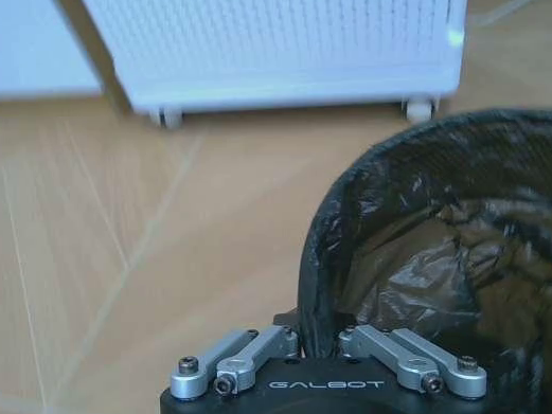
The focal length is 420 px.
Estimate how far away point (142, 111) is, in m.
0.830
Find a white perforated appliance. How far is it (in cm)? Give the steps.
Location: (199, 37)
Endpoints: (106, 44), (462, 44)
Span in the image = 462 - 106 = 356 px
True span ≈ 53.8 cm
Depth = focal length × true span / span in the image = 420 × 53.8 / 356 = 63.5 cm
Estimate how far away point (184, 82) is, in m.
0.690
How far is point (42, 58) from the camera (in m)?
0.748
